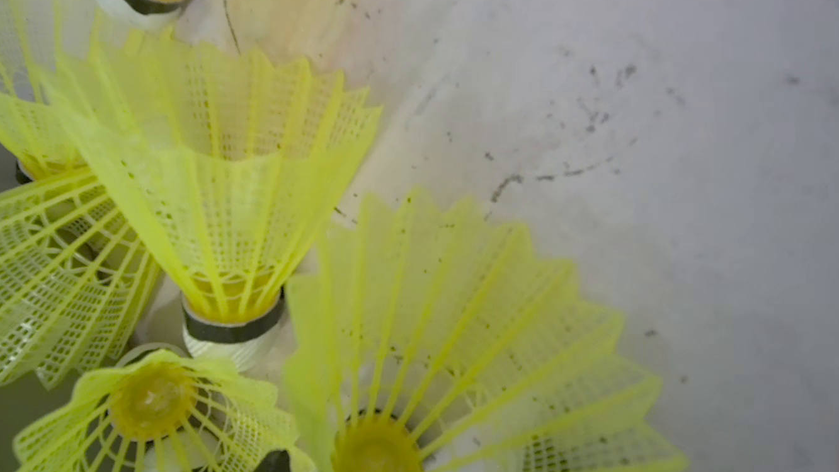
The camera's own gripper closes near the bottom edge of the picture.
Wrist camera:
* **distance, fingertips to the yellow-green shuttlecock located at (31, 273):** 109 millimeters
